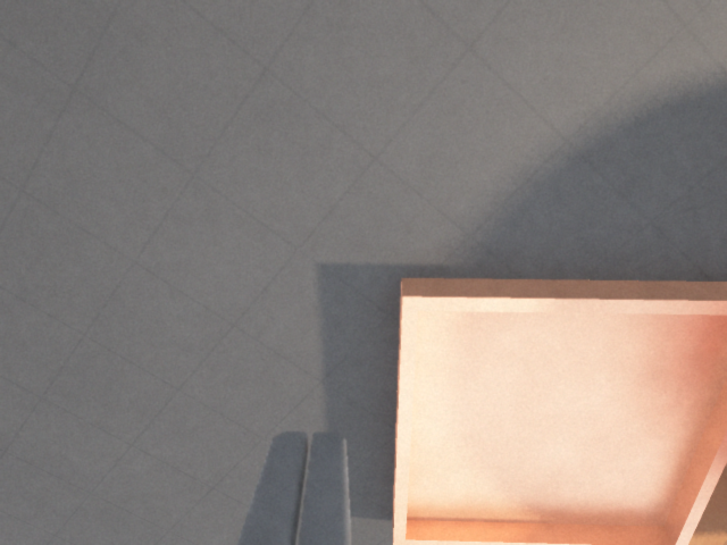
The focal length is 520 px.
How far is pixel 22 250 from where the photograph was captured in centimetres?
18.1

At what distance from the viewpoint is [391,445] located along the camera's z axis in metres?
0.221

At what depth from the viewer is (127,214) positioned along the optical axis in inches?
6.82

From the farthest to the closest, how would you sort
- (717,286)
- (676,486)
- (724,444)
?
(676,486) > (724,444) > (717,286)

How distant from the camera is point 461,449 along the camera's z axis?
216mm

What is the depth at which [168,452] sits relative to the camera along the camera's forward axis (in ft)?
0.744

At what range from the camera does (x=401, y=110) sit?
155 millimetres

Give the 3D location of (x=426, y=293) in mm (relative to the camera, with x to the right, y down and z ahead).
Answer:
(21, 7, 172)

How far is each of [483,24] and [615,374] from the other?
5.26 inches

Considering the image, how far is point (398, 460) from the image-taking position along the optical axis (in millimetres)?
206

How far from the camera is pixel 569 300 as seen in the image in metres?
0.169

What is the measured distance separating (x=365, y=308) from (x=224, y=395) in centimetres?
7.1

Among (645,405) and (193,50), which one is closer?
(193,50)

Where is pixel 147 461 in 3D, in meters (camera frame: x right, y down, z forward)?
(-0.096, 0.084, 0.230)

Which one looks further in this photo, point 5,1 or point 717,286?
point 717,286

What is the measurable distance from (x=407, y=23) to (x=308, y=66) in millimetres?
30

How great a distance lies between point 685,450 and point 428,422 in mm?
106
